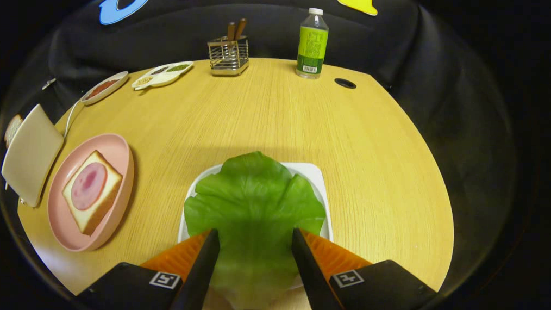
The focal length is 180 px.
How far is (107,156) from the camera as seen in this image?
0.180 m

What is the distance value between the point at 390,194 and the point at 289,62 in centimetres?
47.2

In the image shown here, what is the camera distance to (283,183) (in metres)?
0.171

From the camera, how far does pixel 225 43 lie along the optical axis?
293mm

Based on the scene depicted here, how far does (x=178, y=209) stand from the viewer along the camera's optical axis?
0.153 m

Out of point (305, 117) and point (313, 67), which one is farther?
point (313, 67)

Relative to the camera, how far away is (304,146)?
228 millimetres

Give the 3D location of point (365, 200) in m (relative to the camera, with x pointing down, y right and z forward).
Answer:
(0.055, 0.101, 0.174)

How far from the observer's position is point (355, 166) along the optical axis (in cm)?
20.9

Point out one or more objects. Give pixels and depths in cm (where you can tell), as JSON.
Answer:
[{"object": "brown-crusted bread slice", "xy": [12, 129]}, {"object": "white divided dish", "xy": [162, 75], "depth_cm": 36.3}, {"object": "cream-coloured toaster", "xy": [31, 153]}]

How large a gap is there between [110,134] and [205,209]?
0.662 ft

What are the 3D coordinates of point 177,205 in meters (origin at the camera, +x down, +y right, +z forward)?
(0.058, -0.099, 0.156)

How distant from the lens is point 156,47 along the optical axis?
432mm

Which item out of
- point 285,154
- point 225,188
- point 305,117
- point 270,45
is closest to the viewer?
point 225,188

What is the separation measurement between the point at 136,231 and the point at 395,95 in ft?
3.112

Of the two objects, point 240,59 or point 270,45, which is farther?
point 270,45

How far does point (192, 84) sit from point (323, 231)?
0.417 metres

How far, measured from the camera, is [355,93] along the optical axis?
356 mm
